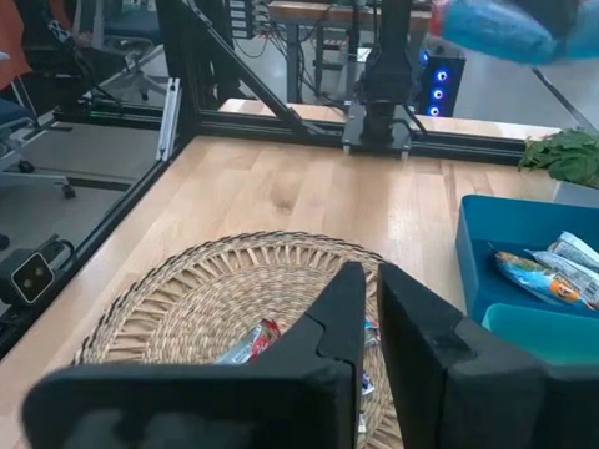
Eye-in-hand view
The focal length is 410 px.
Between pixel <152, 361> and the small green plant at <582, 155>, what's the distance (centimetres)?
Around 59.0 centimetres

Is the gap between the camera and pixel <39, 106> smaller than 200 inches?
Yep

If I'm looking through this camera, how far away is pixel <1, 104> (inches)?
Around 72.5 inches

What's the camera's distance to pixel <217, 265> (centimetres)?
Around 50.6 centimetres

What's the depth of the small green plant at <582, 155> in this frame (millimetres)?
Around 526 millimetres

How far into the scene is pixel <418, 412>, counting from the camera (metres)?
Around 0.072 metres

